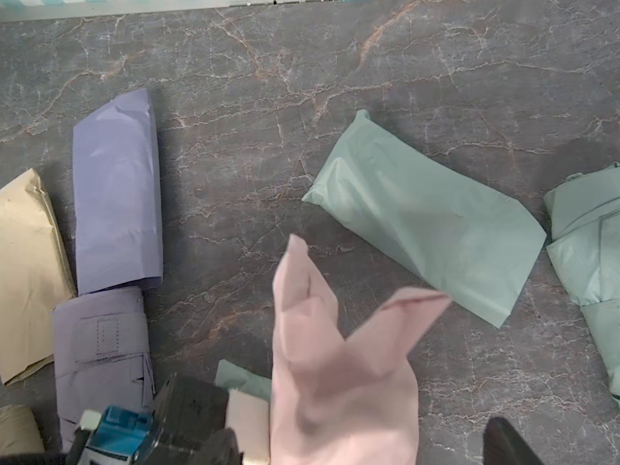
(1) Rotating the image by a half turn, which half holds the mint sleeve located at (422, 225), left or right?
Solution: Left
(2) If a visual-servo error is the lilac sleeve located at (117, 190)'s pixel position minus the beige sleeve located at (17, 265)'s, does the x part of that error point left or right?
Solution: Right
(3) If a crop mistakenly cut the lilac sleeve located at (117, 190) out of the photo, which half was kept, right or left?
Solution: Right
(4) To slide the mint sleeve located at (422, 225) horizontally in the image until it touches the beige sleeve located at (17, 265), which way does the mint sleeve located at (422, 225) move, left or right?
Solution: Left
